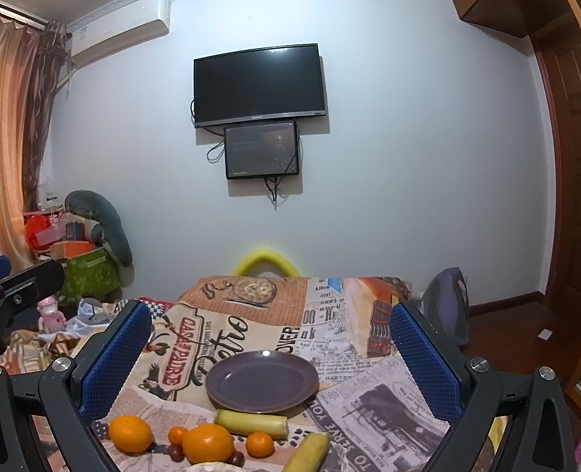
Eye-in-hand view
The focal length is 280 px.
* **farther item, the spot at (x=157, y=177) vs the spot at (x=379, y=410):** the spot at (x=157, y=177)
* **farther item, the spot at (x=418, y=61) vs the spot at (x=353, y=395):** the spot at (x=418, y=61)
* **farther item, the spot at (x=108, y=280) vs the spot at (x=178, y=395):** the spot at (x=108, y=280)
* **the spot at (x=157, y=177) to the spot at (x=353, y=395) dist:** 1.59 m
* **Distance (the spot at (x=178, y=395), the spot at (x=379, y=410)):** 0.33 m
